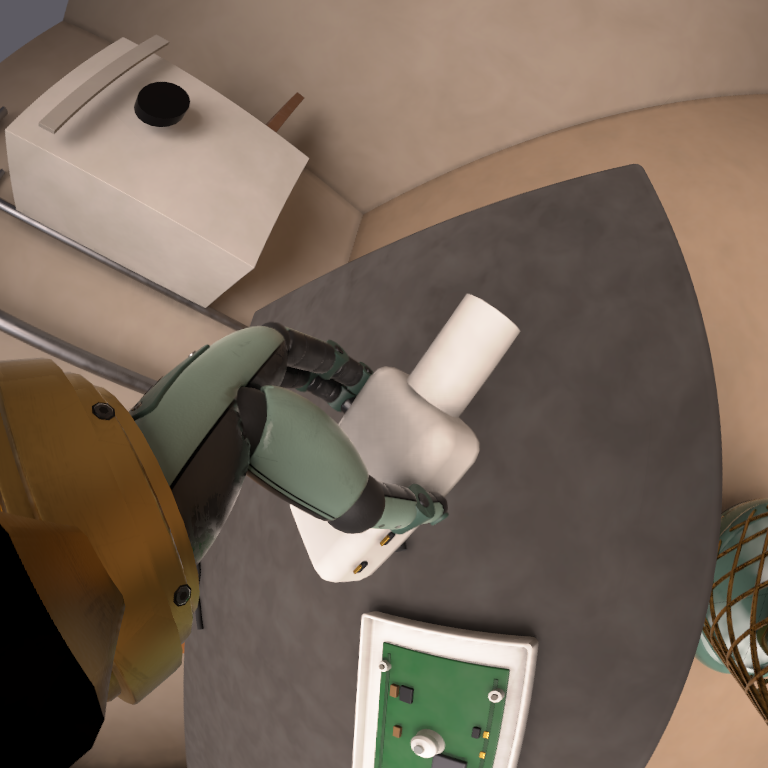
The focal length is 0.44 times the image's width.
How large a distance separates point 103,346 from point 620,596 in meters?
1.56

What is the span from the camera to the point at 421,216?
5.691 feet

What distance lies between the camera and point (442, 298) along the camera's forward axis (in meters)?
0.39

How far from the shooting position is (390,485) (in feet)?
0.34

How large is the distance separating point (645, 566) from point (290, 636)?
41.4cm

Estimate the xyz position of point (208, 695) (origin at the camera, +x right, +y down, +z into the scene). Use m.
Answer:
(-0.363, 0.644, 0.423)

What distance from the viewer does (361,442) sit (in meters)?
0.14

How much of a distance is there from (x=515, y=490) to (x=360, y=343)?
286 mm

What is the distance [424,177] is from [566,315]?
6.391 ft

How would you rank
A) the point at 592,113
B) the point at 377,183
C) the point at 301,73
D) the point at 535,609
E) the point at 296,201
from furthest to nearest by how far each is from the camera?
the point at 377,183 → the point at 296,201 → the point at 301,73 → the point at 592,113 → the point at 535,609

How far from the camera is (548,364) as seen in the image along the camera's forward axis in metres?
0.27

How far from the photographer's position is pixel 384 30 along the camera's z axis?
0.94m

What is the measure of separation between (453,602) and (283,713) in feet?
1.13

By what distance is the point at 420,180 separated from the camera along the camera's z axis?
1.84 meters

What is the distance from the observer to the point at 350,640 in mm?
296

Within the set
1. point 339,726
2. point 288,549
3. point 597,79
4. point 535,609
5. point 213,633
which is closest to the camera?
point 535,609

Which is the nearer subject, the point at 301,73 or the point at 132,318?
the point at 132,318

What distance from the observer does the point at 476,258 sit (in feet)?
1.22

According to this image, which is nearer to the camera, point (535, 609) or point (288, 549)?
point (535, 609)

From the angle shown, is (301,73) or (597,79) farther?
(301,73)

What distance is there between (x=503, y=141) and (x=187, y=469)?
6.677ft

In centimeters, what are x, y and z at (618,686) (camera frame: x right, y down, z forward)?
(16.9, 21.7, 13.1)

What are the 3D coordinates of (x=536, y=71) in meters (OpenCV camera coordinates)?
(0.708, -1.450, 0.986)
